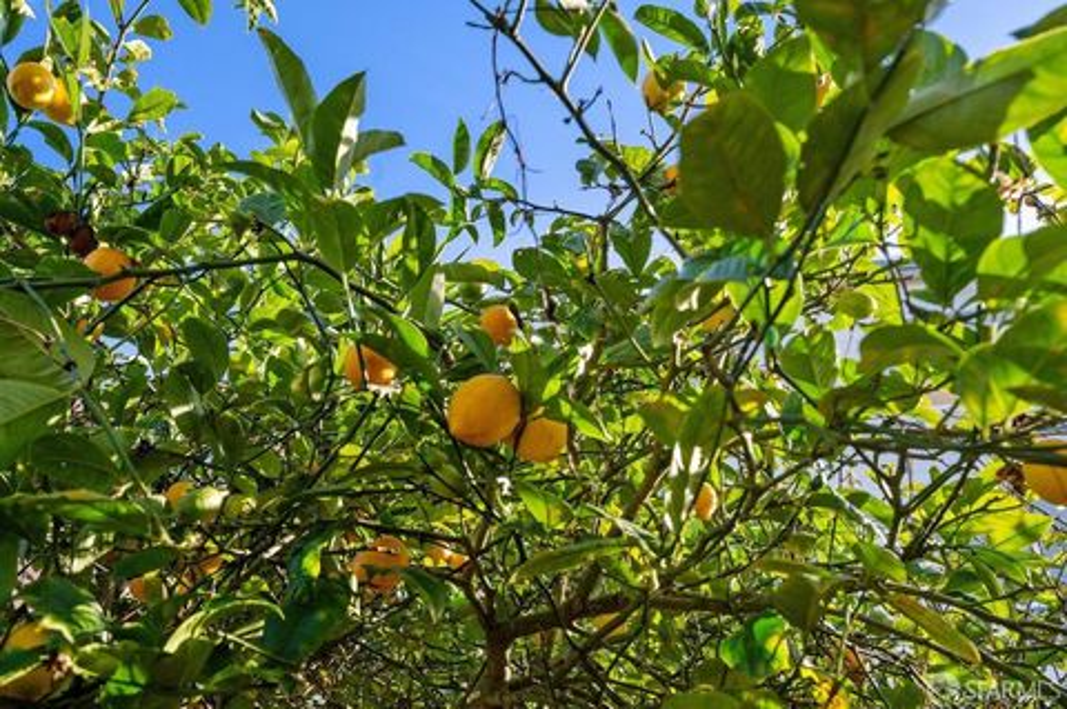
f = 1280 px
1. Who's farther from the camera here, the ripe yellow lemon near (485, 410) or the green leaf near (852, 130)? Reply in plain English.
The ripe yellow lemon is deeper.
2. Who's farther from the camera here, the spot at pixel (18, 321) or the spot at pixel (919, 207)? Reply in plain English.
The spot at pixel (18, 321) is deeper.
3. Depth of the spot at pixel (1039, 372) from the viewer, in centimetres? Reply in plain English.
I'd estimate 78.3 cm.
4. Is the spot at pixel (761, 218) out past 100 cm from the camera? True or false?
False.
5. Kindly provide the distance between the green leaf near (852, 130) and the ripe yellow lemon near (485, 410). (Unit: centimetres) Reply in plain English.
Straight line: 45.1 cm.
